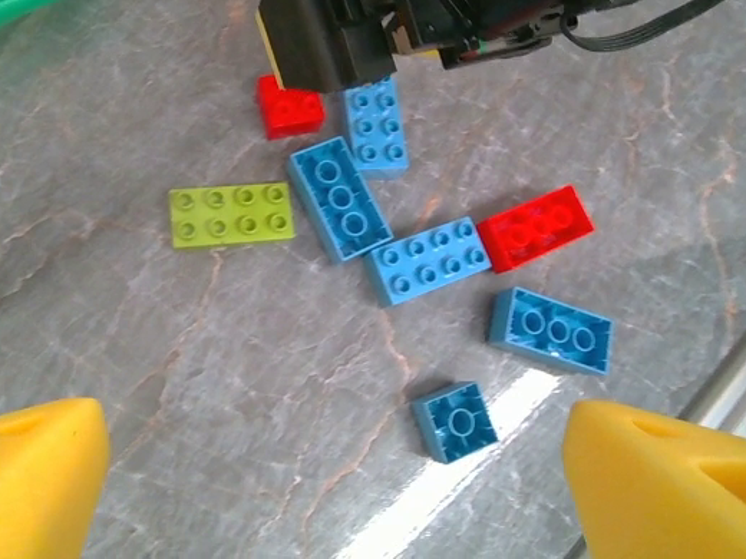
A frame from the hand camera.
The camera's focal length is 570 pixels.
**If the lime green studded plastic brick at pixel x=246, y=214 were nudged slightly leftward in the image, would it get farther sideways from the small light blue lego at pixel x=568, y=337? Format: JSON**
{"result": "yes"}

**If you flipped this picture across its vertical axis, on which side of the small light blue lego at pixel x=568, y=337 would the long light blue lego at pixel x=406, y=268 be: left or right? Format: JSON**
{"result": "right"}

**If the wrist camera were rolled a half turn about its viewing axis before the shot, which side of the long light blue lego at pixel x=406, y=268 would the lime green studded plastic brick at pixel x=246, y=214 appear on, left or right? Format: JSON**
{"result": "right"}

